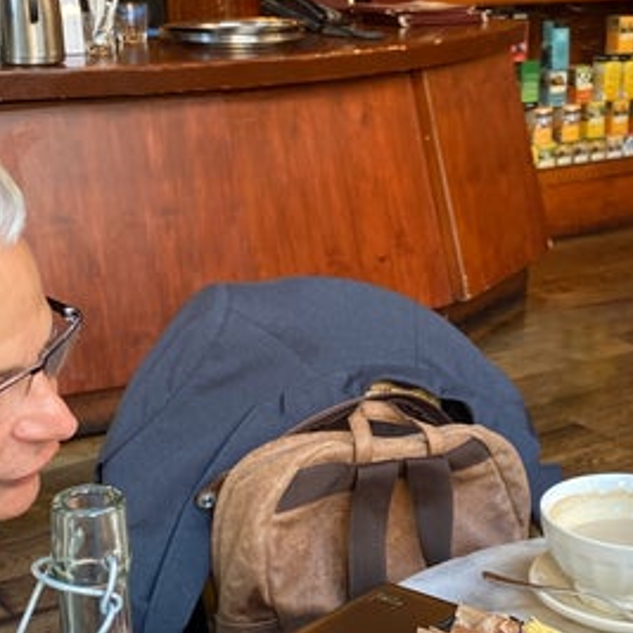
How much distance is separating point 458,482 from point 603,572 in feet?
1.60

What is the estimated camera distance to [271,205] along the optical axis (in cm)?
390

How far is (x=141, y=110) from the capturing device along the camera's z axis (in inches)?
144

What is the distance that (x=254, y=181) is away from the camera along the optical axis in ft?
12.7

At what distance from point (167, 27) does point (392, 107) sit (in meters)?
0.70

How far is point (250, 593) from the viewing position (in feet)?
5.36

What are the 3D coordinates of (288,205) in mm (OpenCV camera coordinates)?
(-77, -311, 3923)

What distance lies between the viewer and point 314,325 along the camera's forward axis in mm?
1850

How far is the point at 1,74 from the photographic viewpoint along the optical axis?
340 cm

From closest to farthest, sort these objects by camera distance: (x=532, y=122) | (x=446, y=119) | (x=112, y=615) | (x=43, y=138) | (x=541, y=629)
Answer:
(x=112, y=615), (x=541, y=629), (x=43, y=138), (x=446, y=119), (x=532, y=122)

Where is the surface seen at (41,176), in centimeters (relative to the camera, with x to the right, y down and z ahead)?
(-68, -35, 356)

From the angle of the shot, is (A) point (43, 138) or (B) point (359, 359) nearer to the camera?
(B) point (359, 359)

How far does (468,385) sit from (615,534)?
59 centimetres

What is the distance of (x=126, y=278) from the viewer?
3667 mm

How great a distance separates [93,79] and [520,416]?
190 centimetres

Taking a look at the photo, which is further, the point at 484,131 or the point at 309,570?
the point at 484,131

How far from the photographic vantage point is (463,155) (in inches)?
174

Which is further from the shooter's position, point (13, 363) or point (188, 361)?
point (188, 361)

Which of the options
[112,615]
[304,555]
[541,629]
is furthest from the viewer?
[304,555]

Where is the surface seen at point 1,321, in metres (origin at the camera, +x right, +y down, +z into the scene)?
(-0.28, 0.01, 1.27)

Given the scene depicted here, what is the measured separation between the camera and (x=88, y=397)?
3662 mm

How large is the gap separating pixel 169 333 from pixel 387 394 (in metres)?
0.30

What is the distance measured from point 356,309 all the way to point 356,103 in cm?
224
